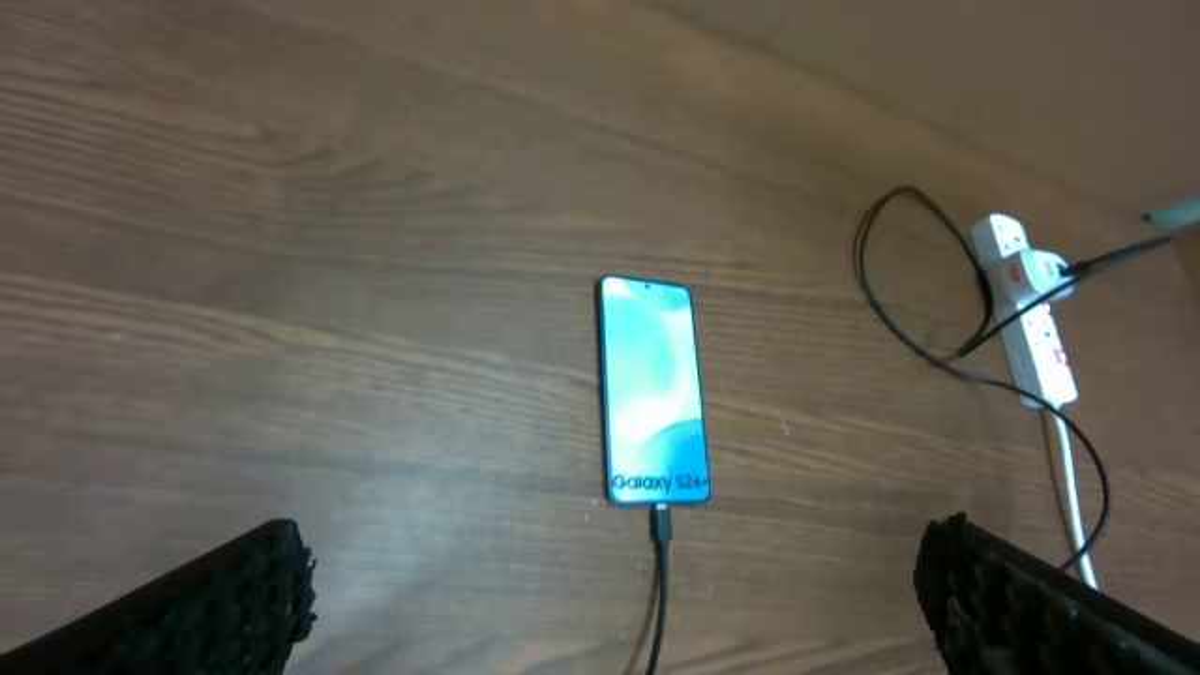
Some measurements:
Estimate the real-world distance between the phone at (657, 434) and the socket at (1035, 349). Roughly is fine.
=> The distance is about 44 cm.
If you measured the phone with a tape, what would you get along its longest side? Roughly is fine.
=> Somewhere around 16 cm.
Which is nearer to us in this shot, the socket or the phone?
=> It's the phone.
